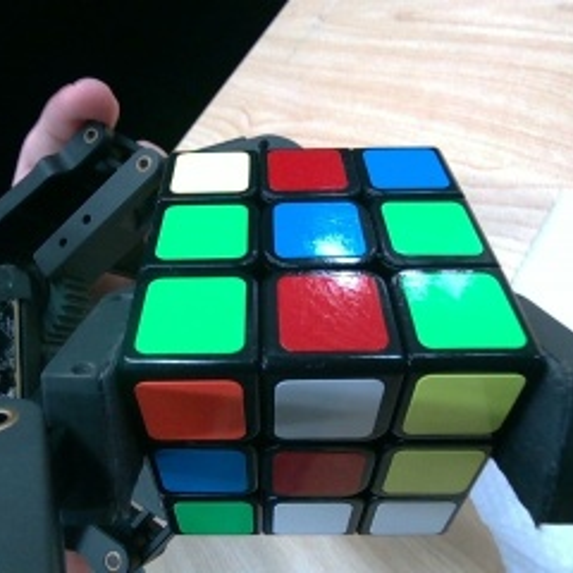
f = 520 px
**Let's figure out how wide the puzzle cube is. Report lengths in inches.**
It measures about 2 inches.

